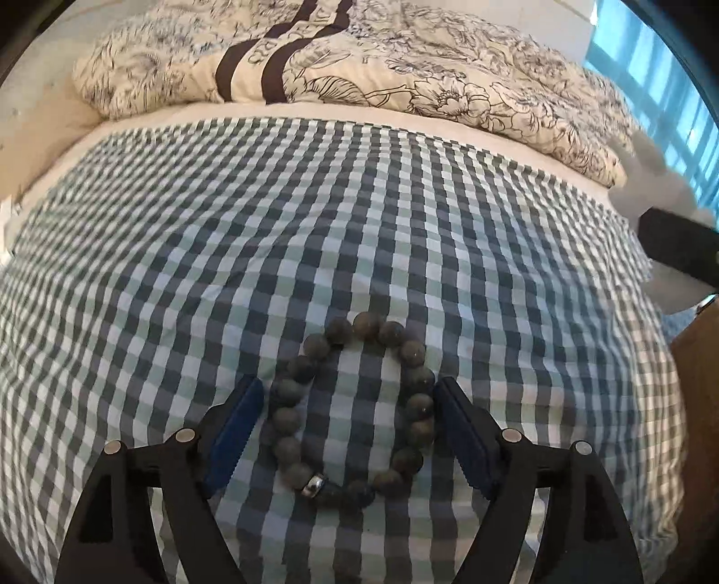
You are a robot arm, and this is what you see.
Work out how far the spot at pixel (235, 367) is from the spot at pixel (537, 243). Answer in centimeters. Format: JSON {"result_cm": 22.0}
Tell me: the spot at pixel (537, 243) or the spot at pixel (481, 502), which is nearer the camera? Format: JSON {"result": "spot at pixel (481, 502)"}
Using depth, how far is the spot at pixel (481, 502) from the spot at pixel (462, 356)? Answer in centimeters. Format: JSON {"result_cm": 6.9}
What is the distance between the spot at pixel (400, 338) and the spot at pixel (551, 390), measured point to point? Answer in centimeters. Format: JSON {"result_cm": 9.0}
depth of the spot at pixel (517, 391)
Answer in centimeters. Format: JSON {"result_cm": 11.3}
